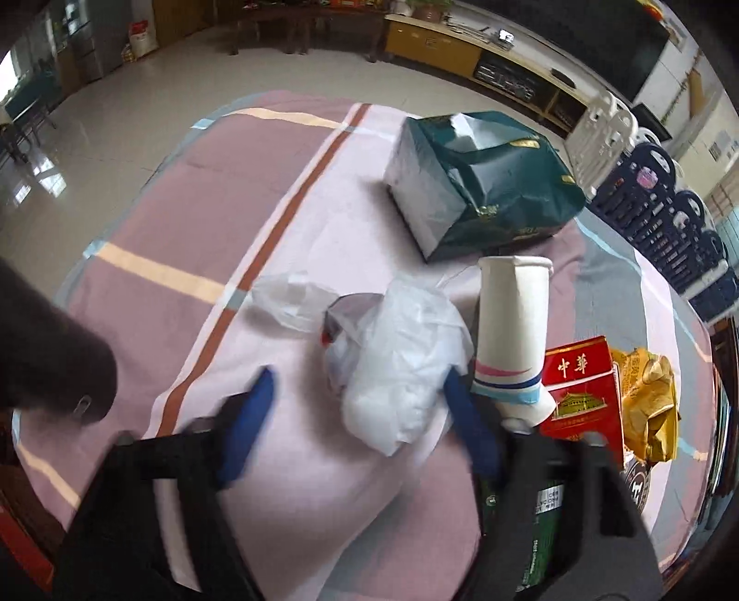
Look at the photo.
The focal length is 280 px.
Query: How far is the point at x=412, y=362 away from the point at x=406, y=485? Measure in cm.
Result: 8.5 centimetres
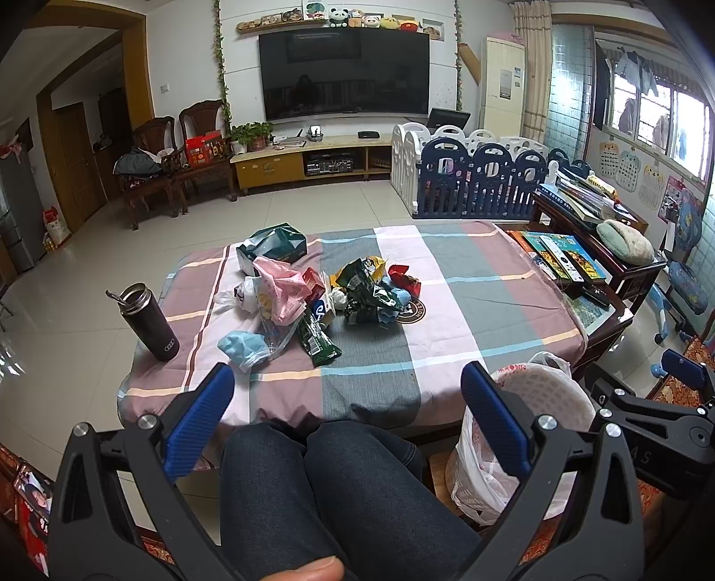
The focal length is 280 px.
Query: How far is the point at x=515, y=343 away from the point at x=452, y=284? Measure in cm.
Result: 20.2 centimetres
